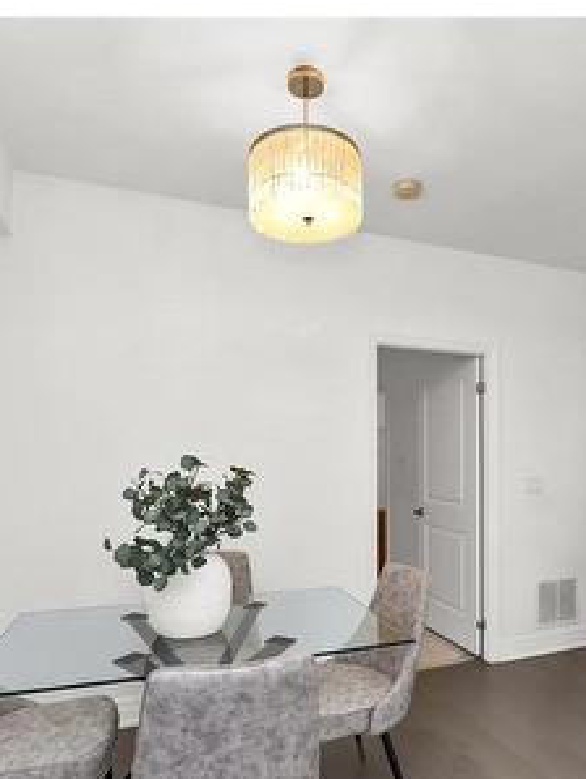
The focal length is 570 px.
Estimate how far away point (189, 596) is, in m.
1.821
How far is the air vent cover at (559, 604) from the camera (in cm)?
393.4
